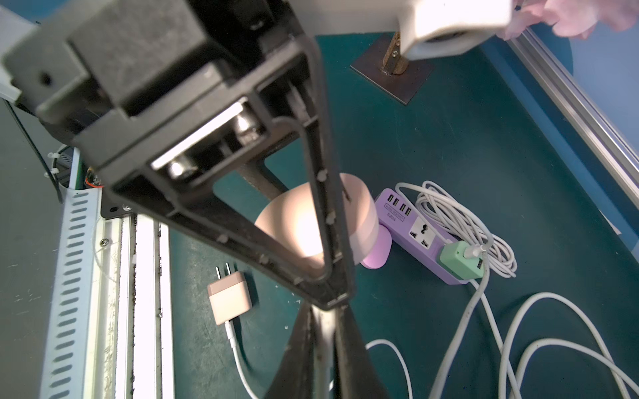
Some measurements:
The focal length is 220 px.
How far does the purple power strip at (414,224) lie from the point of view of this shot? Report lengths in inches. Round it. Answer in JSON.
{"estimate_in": 13}
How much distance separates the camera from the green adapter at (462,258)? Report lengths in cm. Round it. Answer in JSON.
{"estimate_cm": 28}
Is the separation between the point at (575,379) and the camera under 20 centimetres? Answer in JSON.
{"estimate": false}
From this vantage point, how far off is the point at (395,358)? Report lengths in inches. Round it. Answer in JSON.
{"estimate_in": 11}
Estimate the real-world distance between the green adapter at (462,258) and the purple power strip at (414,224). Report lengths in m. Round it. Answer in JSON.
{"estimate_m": 0.07}
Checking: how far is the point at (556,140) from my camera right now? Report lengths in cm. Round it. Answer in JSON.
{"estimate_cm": 46}
